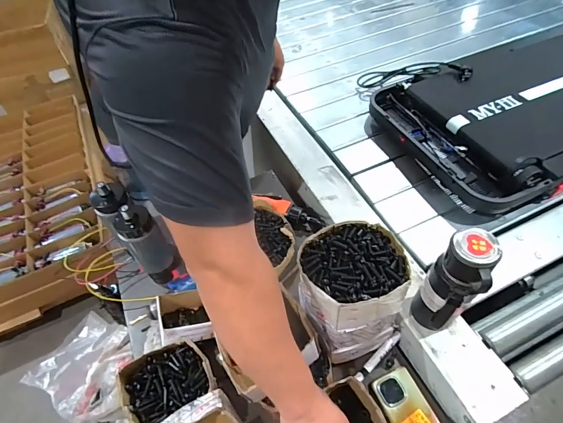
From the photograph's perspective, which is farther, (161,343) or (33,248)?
(33,248)

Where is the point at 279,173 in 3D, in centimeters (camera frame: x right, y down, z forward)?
(-0.6, -11.3, 103.1)

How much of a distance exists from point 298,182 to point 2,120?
190.5 cm

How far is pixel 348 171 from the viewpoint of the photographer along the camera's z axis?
90.5 centimetres

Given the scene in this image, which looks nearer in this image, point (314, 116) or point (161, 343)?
point (161, 343)

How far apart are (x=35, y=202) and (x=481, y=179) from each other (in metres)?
1.638

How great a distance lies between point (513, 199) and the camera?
2.456 feet

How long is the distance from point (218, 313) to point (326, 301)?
0.167 m

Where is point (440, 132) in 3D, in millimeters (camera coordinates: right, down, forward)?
(416, -205, 902)

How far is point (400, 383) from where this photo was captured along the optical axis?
2.089ft

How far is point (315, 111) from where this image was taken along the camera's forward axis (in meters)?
1.113

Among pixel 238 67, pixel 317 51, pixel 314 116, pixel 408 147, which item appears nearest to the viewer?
pixel 238 67

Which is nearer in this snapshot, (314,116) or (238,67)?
(238,67)

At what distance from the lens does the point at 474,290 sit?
1.575ft

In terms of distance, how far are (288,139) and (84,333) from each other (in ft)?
3.408

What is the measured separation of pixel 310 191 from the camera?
34.55 inches

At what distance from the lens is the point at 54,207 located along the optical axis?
4.750 ft

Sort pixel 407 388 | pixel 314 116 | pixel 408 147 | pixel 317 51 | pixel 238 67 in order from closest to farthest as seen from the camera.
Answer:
pixel 238 67 → pixel 407 388 → pixel 408 147 → pixel 314 116 → pixel 317 51

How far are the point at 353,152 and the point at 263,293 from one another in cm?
64.8

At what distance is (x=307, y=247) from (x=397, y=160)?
465mm

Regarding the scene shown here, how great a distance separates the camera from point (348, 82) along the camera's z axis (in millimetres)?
1166

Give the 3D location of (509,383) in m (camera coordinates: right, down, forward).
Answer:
(0.382, 0.289, 0.579)

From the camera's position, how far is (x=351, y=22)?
1418 mm
